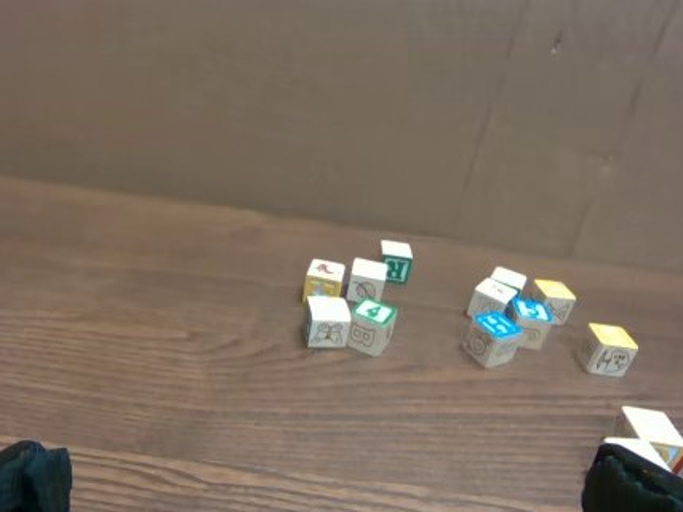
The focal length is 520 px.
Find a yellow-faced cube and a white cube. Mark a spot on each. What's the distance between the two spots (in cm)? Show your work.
Yellow-faced cube: pixel (605, 352), depth ≈ 41.5 cm
White cube: pixel (328, 317), depth ≈ 39.2 cm
Offset across the image ≈ 22.6 cm
Depth offset = 41.5 - 39.2 = 2.3 cm
Straight-line distance = sqrt(offset across the image^2 + depth offset^2) = sqrt(22.6^2 + 2.3^2) = 22.7 cm
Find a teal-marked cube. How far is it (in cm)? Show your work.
Location: (395, 250)
Edges: (396, 242), (396, 282)
Size in the image = 282 - 242 = 40 px
True size ≈ 3.9 cm
Distance from the camera = focal length * true size / size in the image = 520 * 3.9 / 40 = 50.7 cm
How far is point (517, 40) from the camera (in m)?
0.525
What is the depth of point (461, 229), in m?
0.629
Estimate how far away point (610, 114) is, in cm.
55.3
